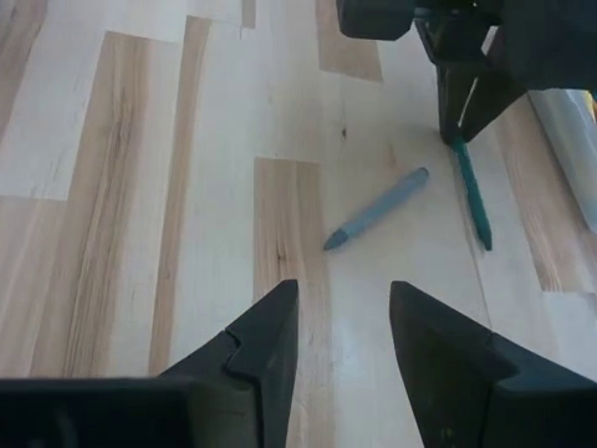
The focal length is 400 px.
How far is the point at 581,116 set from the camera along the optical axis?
26.8 cm

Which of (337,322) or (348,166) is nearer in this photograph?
(337,322)

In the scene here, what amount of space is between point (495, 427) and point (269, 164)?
0.613 ft

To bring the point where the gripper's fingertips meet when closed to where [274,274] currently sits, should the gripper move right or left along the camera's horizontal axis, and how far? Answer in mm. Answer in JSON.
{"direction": "left", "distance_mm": 25}

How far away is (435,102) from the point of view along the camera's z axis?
0.940 ft

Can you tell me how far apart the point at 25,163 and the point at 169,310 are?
9.8 centimetres

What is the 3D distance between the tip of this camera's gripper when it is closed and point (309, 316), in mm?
92

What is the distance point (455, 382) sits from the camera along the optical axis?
0.224ft

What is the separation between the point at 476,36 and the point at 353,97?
81mm

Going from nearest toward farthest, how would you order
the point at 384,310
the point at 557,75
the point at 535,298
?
the point at 557,75 → the point at 384,310 → the point at 535,298

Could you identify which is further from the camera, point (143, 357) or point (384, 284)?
point (384, 284)

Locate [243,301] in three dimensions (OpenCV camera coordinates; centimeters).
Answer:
(-2.6, 3.7, 19.2)

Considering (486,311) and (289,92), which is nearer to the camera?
(486,311)

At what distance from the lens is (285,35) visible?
10.79 inches

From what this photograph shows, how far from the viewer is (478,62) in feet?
0.726

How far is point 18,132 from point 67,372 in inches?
4.62

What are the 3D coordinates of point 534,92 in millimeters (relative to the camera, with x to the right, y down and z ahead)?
(187, -104, 315)

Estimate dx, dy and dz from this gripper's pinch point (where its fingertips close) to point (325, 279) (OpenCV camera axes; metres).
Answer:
(0.001, 0.009, 0.099)

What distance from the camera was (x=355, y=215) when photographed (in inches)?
8.99

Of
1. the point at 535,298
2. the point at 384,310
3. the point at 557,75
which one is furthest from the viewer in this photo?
the point at 535,298

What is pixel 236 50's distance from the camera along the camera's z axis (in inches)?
10.09

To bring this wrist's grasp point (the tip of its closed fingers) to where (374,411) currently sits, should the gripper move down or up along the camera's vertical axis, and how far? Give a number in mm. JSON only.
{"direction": "down", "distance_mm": 68}

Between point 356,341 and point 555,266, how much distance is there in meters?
0.149

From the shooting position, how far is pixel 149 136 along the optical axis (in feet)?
0.705

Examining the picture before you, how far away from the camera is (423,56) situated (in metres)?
0.305

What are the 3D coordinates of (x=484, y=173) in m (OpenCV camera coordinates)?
(0.126, -0.034, 0.270)

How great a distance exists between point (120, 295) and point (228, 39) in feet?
0.565
